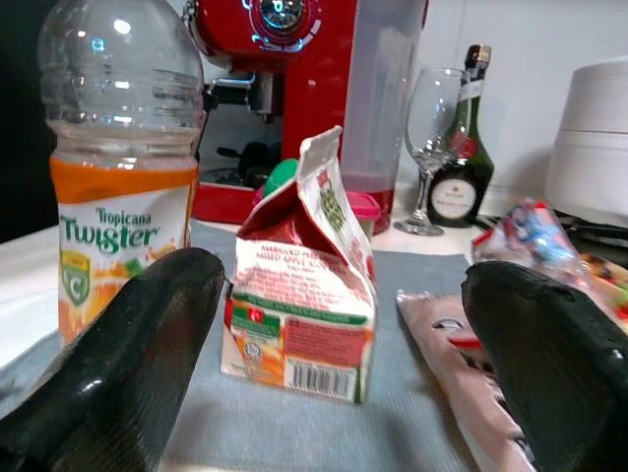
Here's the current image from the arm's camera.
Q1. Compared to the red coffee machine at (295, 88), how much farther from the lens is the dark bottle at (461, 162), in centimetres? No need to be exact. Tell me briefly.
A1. That's about 10 cm.

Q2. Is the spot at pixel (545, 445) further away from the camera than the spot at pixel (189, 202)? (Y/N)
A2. N

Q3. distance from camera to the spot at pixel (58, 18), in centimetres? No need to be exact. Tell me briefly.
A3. Estimated at 13 cm.

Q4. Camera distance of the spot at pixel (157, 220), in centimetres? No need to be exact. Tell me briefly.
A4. 15 cm or so.

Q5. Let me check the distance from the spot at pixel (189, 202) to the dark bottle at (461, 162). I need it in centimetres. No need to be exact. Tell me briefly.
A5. It's about 44 cm.

